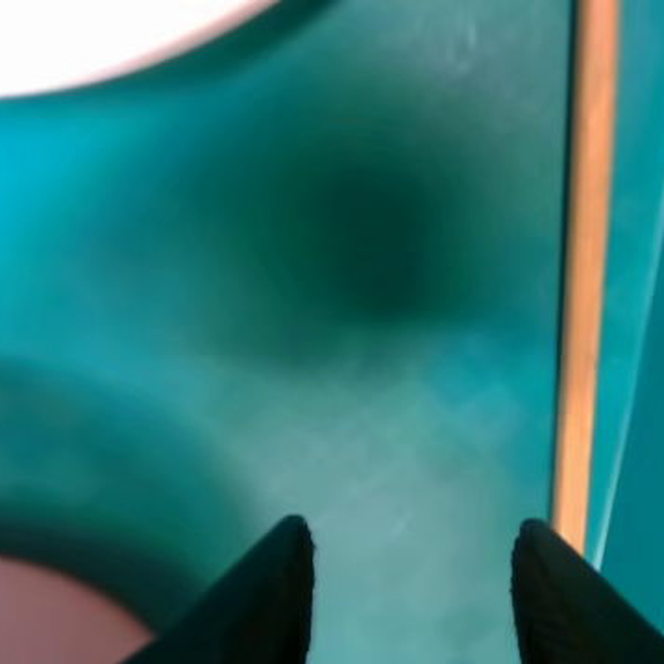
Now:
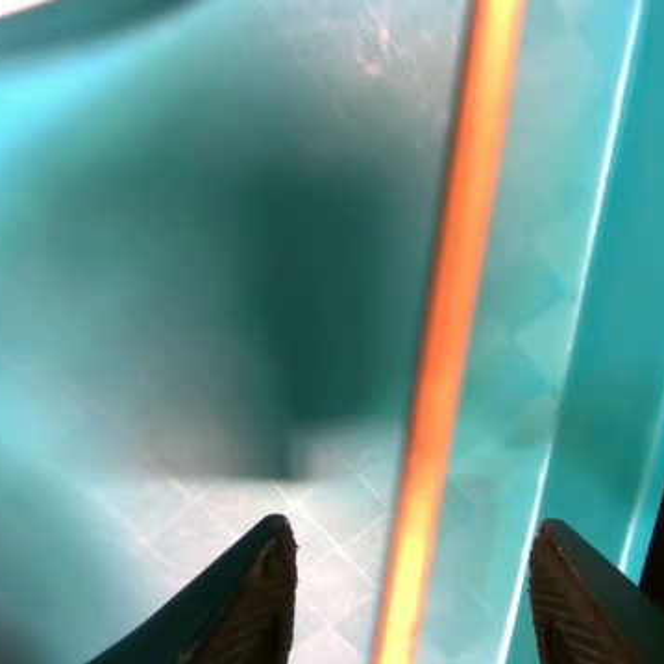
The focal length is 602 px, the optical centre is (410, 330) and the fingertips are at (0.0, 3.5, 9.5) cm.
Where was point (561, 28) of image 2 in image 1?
[640, 19]
